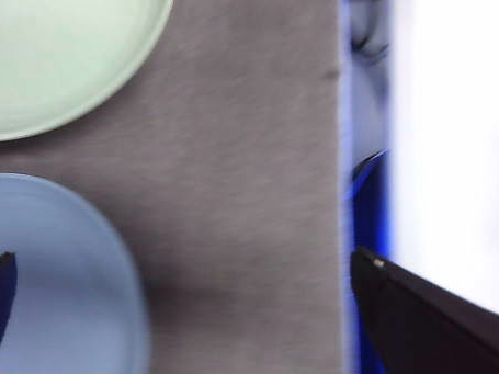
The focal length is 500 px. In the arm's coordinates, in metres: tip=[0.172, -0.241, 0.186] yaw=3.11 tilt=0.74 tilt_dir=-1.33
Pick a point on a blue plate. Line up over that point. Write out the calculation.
Blue plate: pixel (61, 275)
Going straight down, the gripper lands at: (257, 309)
Error right in the image ≈ -0.122 m
Error up in the image ≈ 0.022 m
Image right, in the arm's axes = (cos(yaw), sin(yaw)) = (cos(3.11), sin(3.11)) = (-1.000, 0.032)
Image up, in the arm's axes = (-sin(yaw), cos(yaw)) = (-0.032, -1.000)
Move = error right * image right + error up * image up = -0.122 * (-1.000, 0.032) + 0.022 * (-0.032, -1.000) = (0.121, -0.026) m
Target = tip + move = (0.172, -0.241) + (0.121, -0.026) = (0.293, -0.267) m
Length of the move = sqrt(0.121^2 + (-0.026)^2) = 0.124 m
Lined up before the move (within 0.02 m)? 0.124 >= 0.02, so no
